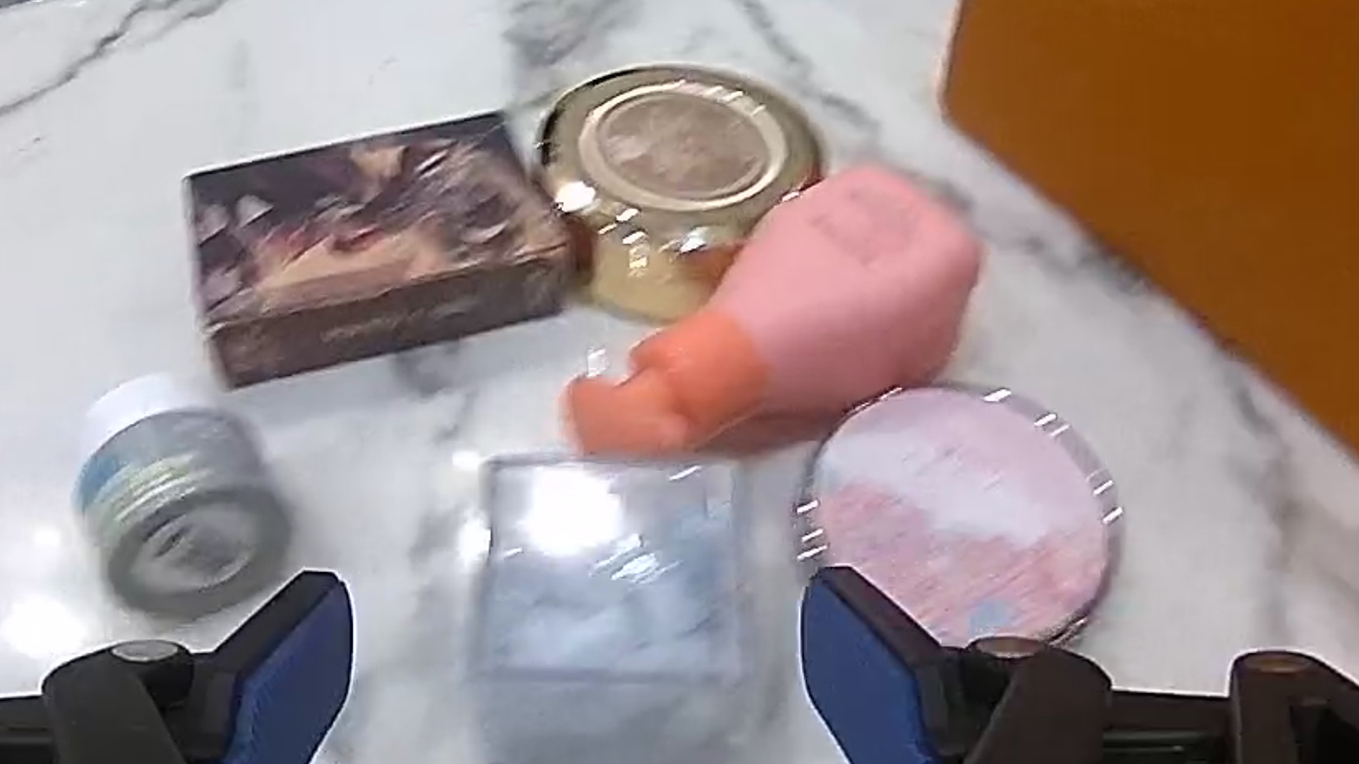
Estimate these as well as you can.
Is the small grey jar on the right-hand or left-hand side of the gold round tin at pixel (680, 158) in this picture?

Left.

left or right: which way does the gold round tin at pixel (680, 158) go to reach the dark patterned box at pixel (382, 249)?

Left.

The pink round disc is the target. Which way does the small grey jar have to move in the image to reach it, right or left?

Right.

On screen, is the pink round disc positioned down or up compared with the gold round tin at pixel (680, 158)?

Down.

